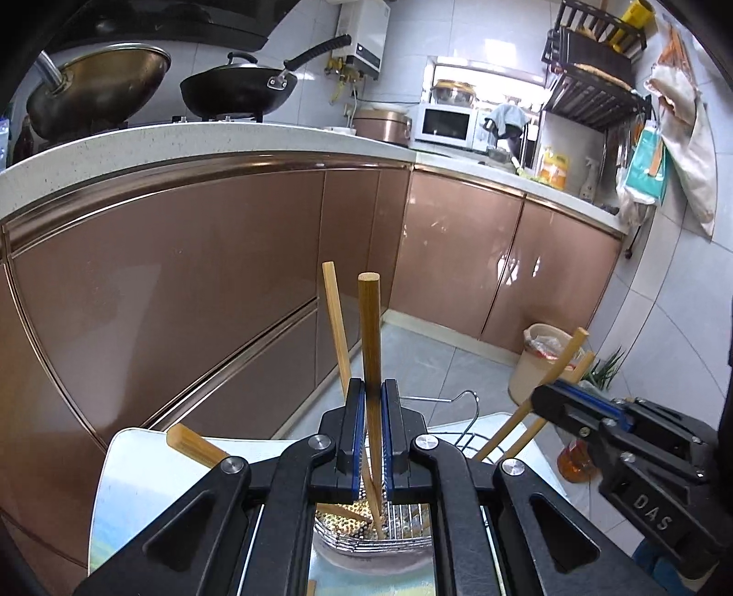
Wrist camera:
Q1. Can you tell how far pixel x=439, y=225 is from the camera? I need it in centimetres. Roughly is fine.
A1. 106 centimetres.

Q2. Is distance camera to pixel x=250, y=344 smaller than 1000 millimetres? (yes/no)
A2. Yes.

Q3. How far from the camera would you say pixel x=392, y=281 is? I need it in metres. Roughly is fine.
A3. 1.25 metres.

